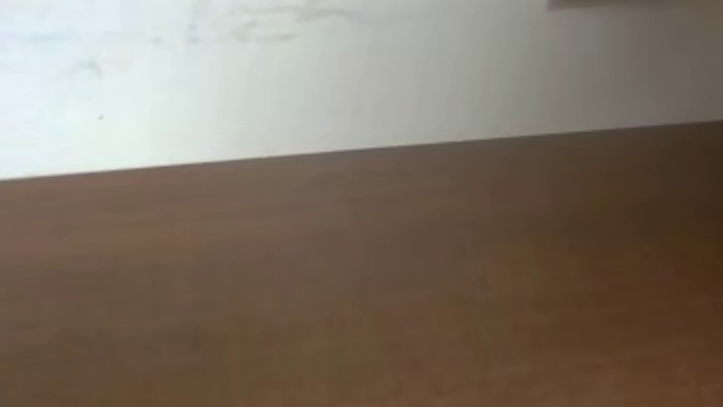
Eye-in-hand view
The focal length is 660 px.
Operator: Which is nearest the camera out of the surface at <495, 31> and the surface at <124, 264>? Use a full sentence.
Robot: Of the surface at <495, 31> and the surface at <124, 264>, the one in front from the camera's view is the surface at <124, 264>.
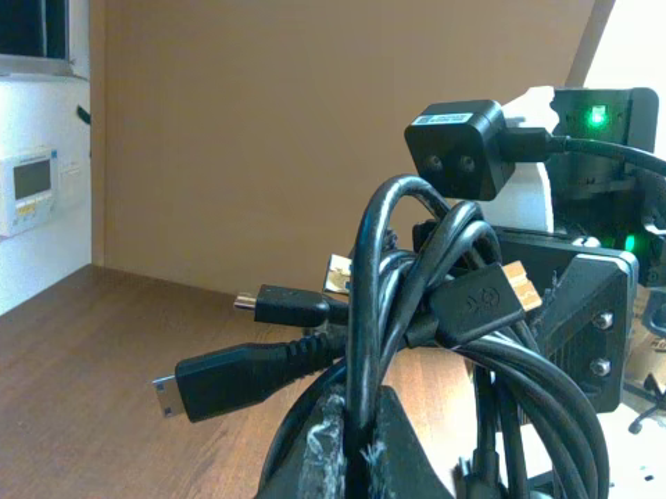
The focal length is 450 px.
Operator: Which is nearest the camera out of the surface at <534, 149> and the surface at <40, 172>? Use a full sentence.
Robot: Of the surface at <534, 149> and the surface at <40, 172>, the one in front from the camera's view is the surface at <534, 149>.
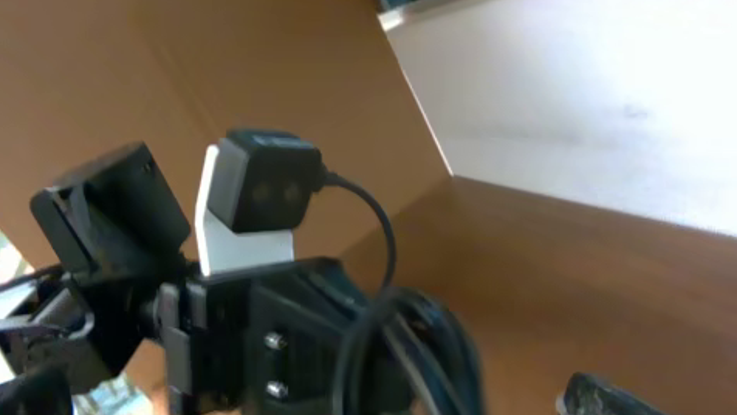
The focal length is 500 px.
Operator: Which is nearest the camera out of the surface at <731, 403> and the surface at <505, 150>? Use a full sentence.
Robot: Of the surface at <731, 403> and the surface at <505, 150>, the one in front from the camera's view is the surface at <731, 403>.
